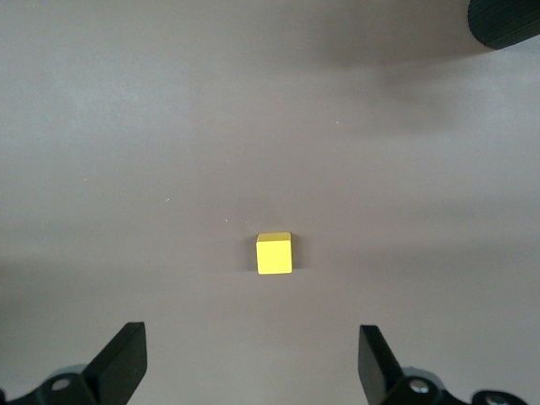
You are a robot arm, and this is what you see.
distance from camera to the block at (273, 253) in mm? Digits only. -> 513
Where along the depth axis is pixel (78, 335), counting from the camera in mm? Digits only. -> 616
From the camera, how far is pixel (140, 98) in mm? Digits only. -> 538
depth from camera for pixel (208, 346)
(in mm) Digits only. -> 608
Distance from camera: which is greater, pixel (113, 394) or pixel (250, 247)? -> pixel (250, 247)
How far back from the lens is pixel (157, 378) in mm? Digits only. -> 625
